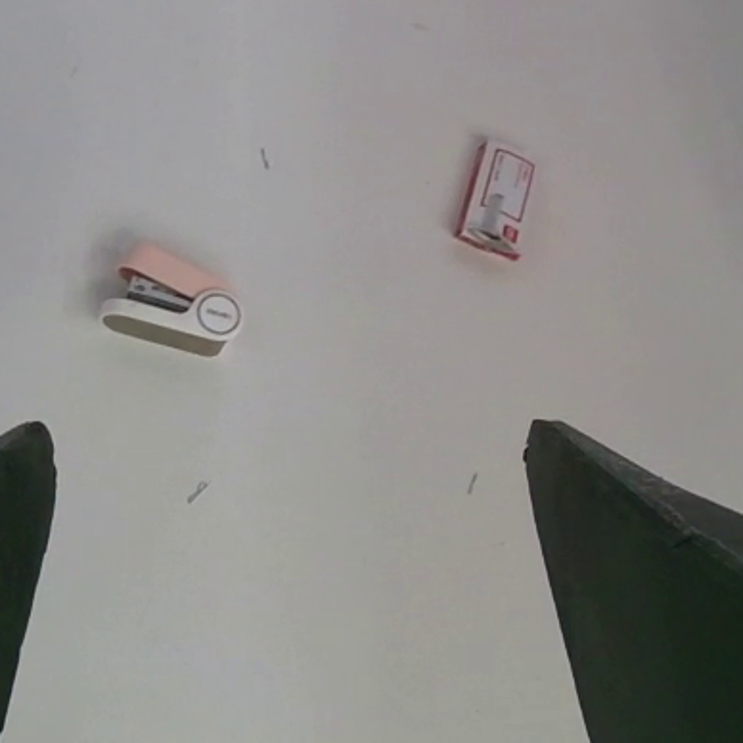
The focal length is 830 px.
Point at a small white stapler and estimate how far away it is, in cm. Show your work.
Location: (175, 309)
Edges: (128, 285), (233, 337)
Size in pixels = sqrt((233 - 128)^2 + (337 - 285)^2) = 117 px
Real size: about 5.6 cm
Depth = focal length * real size / size in pixels = 830 * 5.6 / 117 = 39.7 cm
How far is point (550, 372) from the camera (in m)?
0.471
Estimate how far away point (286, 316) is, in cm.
43.3
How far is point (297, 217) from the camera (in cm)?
45.3
